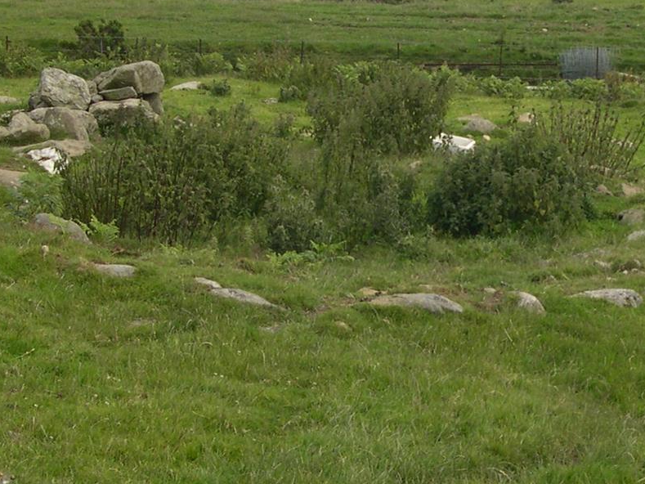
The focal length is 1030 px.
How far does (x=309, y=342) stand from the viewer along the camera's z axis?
10771 millimetres

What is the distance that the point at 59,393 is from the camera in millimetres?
9198

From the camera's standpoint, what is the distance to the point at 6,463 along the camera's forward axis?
7889mm

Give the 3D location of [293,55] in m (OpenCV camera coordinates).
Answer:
(-0.96, -6.46, 35.39)

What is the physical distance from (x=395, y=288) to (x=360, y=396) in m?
3.06

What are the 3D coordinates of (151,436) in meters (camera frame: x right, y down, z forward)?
(-1.36, 1.56, 8.64)

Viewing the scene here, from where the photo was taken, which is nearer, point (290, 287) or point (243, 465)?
point (243, 465)

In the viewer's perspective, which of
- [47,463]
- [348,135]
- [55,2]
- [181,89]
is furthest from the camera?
[55,2]

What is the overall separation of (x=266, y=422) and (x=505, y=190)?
7636 millimetres

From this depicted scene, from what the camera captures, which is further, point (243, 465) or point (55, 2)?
point (55, 2)

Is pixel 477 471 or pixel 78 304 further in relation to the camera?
pixel 78 304

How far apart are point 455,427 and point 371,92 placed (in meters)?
12.5

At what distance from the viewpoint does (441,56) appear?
38.0m

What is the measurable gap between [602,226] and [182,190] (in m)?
6.53

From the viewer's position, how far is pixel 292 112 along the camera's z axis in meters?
25.7

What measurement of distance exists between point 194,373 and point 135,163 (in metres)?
6.44

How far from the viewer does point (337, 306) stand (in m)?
11.7

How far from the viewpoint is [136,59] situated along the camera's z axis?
104 ft

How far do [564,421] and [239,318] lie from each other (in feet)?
12.0

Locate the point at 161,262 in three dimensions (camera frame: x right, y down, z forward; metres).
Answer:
(-1.91, 0.22, 12.68)

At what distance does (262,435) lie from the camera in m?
8.86

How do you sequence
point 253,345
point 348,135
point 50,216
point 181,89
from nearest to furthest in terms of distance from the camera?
point 253,345
point 50,216
point 348,135
point 181,89

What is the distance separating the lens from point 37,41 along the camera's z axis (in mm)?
36806
